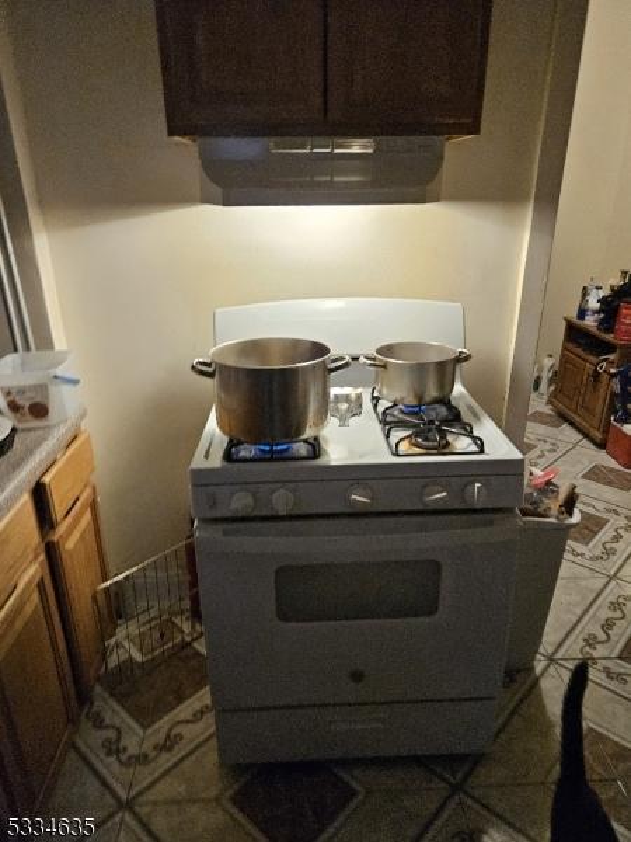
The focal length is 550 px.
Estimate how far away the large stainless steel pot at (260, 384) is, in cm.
113.6
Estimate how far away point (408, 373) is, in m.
1.332
